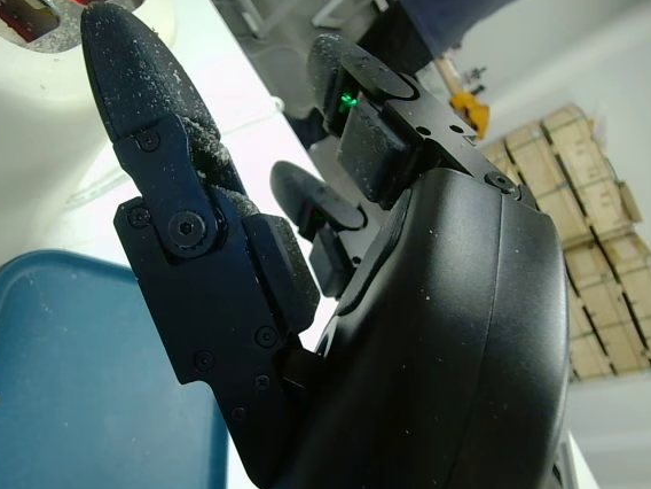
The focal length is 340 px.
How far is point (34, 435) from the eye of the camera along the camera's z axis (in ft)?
0.612

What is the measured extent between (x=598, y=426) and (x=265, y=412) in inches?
169.13

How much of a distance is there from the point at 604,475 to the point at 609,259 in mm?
2045

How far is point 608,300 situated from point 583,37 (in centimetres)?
231.9

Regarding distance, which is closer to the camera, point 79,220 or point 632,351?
point 79,220

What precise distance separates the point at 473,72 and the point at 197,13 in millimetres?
3603

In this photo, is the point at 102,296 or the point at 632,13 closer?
the point at 102,296

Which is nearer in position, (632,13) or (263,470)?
(263,470)

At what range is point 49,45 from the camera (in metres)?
0.116

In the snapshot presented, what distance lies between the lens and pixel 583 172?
2978mm

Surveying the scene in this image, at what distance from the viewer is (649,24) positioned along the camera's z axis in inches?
114.11

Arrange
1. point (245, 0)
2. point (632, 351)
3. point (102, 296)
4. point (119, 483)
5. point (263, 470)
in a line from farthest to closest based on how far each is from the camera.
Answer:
point (632, 351) → point (245, 0) → point (102, 296) → point (119, 483) → point (263, 470)

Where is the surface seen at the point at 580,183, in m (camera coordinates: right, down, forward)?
(2.206, -0.530, 2.996)

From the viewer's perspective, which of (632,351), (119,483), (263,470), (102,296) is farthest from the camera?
(632,351)

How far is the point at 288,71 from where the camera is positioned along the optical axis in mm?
2253

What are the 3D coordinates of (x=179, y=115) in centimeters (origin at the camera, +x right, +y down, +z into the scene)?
(-3.1, -2.7, 7.2)

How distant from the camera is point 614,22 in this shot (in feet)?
9.803

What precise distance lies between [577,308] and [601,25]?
249.8 centimetres

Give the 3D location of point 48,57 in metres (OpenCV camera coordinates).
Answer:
(-0.088, -0.059, 0.107)

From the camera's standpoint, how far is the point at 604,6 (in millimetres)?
3010

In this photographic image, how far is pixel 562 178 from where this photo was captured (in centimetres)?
304.4

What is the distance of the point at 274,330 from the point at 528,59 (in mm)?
4060

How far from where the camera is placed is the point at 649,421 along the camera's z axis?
298.7 centimetres
